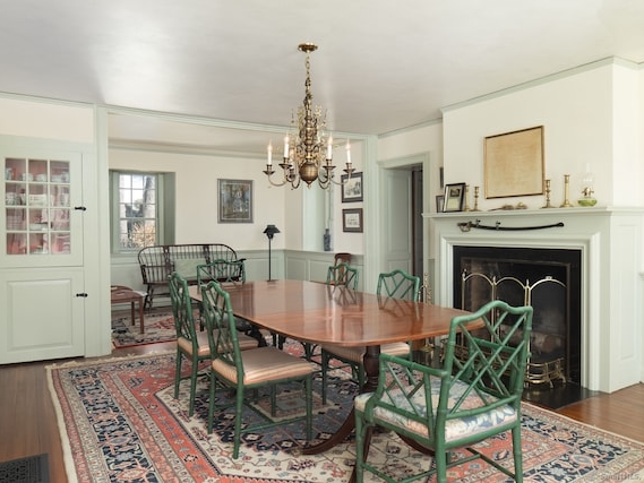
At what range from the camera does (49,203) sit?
455 centimetres

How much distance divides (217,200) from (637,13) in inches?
247

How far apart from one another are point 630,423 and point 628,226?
139cm

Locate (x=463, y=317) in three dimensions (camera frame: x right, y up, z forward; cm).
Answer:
(53, -28, 189)

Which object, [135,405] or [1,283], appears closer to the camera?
[135,405]

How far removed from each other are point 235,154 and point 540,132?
202 inches

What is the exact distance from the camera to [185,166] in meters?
7.76

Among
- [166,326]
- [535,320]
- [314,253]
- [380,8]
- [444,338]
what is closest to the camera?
[380,8]

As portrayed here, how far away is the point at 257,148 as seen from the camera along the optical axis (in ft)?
25.4

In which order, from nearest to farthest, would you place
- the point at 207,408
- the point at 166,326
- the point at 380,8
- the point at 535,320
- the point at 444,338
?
1. the point at 380,8
2. the point at 207,408
3. the point at 535,320
4. the point at 444,338
5. the point at 166,326

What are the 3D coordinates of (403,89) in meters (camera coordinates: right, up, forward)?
(0.69, 1.28, 4.30)

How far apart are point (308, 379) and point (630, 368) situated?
257 cm

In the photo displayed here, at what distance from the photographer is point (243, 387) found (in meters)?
2.65

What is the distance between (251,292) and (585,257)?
2.45 metres

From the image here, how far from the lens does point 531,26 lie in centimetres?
298

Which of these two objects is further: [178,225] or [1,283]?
[178,225]

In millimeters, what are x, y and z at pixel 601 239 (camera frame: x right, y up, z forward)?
(1981, 16, 3595)

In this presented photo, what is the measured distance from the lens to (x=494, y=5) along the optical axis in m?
2.70

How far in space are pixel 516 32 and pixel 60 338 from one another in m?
4.42

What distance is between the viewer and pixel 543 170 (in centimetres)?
403

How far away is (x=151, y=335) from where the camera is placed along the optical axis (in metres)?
5.69

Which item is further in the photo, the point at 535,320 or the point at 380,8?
the point at 535,320

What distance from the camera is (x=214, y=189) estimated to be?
26.3 feet
